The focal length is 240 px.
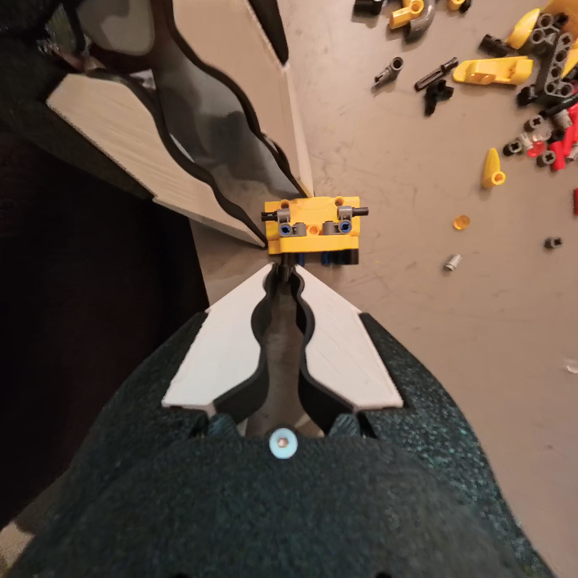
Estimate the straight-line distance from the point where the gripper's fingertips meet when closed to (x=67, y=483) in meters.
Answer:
0.125

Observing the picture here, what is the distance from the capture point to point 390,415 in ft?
0.201

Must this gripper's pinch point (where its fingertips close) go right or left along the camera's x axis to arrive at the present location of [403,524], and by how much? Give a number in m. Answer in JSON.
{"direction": "right", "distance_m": 0.019}

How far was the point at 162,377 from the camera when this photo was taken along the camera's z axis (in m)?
0.070

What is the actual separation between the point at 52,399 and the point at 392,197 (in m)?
0.249

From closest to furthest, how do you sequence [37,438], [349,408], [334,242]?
1. [349,408]
2. [334,242]
3. [37,438]

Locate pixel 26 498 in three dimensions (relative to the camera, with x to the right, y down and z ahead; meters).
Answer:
(-0.175, 0.140, 0.162)

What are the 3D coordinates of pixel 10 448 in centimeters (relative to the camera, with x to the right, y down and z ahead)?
(-16.2, 9.3, 14.1)

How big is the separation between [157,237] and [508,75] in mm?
236

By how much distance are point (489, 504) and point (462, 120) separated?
0.607 ft

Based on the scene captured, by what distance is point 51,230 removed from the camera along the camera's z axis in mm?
143

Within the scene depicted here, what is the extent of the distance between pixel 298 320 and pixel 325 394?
0.169ft

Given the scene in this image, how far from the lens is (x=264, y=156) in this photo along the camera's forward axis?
5.93 inches

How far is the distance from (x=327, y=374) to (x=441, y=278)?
0.123 m

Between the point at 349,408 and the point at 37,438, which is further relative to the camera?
the point at 37,438

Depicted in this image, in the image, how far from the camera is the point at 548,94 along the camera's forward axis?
135mm

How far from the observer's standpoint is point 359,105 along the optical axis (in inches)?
5.76

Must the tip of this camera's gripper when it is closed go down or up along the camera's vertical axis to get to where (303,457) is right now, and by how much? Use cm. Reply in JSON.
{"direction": "down", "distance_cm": 4.9}

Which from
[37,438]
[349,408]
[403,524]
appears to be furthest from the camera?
[37,438]

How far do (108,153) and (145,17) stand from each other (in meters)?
0.052

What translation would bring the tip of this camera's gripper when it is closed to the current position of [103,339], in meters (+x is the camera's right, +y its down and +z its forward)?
(-0.130, 0.050, 0.017)

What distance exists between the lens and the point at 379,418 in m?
0.061

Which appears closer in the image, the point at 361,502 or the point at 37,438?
the point at 361,502

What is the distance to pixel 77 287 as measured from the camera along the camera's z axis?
0.510 feet

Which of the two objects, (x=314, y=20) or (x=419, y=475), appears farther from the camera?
(x=314, y=20)

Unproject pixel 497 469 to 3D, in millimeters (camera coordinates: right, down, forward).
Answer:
(141, 122, 164)

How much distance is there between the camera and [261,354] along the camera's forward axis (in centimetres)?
7.8
